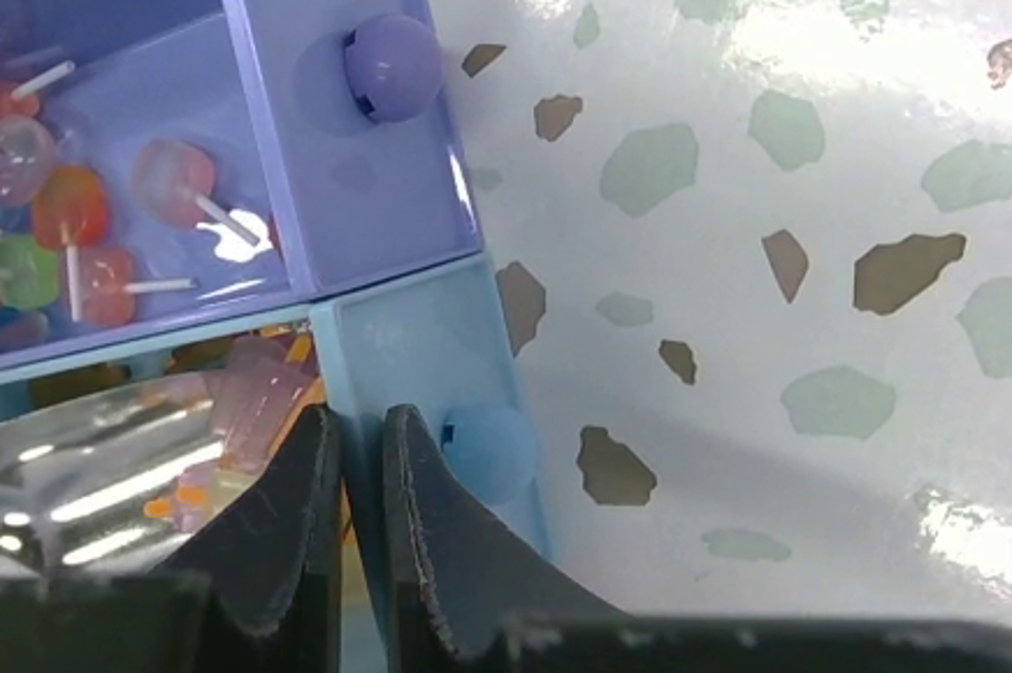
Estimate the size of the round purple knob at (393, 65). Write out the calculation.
Physical span ≈ 1.8 cm
Opposite edges: (387, 14), (400, 118)
Apparent span = √((400 − 387)² + (118 − 14)²) = 105 px
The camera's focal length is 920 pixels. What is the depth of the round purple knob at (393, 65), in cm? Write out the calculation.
Depth = focal length × physical span ÷ apparent span = 920 × 1.8 ÷ 105 = 15.8 cm
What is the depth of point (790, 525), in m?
0.183
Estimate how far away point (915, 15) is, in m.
0.160
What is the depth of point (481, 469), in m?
0.165
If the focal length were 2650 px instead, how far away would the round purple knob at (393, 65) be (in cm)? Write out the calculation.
Depth = focal length × physical span ÷ apparent span = 2650 × 1.8 ÷ 105 = 45.4 cm
